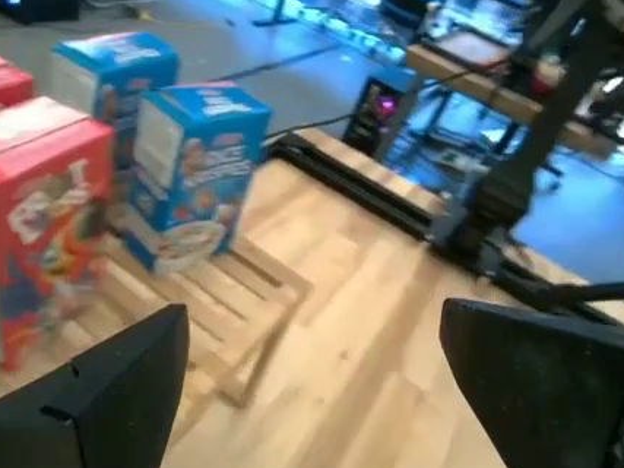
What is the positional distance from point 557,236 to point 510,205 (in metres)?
2.781

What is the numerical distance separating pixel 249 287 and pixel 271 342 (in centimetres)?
7.7

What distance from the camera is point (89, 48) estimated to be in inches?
10.86

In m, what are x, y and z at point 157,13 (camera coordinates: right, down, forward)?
(-1.349, -1.913, 4.030)

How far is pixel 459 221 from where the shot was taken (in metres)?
0.828

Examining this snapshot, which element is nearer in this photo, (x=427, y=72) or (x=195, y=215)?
(x=195, y=215)

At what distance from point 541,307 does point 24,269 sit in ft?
2.532

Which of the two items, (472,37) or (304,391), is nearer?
(304,391)

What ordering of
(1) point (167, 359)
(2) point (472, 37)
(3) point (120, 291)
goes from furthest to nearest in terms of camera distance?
(2) point (472, 37) → (3) point (120, 291) → (1) point (167, 359)

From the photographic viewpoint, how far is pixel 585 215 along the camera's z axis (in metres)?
3.636

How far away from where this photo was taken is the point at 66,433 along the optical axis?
0.179 feet

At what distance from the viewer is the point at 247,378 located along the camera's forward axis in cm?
46.8

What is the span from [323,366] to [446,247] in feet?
1.187

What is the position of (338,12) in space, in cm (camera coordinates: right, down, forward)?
(24.5, -213.5, 463.0)

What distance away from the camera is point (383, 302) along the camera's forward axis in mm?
667

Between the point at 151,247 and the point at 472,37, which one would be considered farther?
the point at 472,37

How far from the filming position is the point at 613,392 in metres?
0.063

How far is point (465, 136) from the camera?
3579 millimetres

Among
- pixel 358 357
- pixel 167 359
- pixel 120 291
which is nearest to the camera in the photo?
pixel 167 359

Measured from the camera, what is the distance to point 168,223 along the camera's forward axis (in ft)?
0.946

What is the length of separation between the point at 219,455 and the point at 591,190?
445.1 cm

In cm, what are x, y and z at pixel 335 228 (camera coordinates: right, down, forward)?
(3.6, -0.8, 77.0)

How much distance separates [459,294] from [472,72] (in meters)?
1.605
